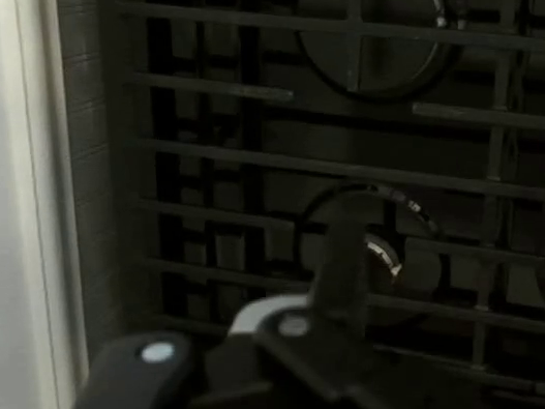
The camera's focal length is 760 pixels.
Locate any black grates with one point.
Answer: (356, 29)
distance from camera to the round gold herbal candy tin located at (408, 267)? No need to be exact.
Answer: not visible
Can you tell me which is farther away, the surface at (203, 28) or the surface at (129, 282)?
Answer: the surface at (129, 282)
